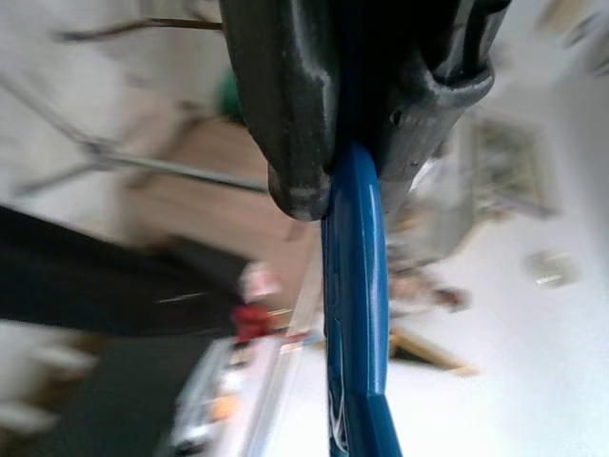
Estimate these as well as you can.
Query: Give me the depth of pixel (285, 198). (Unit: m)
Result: About 0.077 m.
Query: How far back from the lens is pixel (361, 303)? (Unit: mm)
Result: About 66 mm.
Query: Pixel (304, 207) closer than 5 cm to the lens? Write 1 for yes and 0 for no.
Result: 0
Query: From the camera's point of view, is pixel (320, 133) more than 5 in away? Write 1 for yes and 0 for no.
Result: 0
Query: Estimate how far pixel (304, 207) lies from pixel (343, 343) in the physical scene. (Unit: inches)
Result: About 1.1 in.
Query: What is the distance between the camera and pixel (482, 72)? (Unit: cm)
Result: About 6.2 cm.
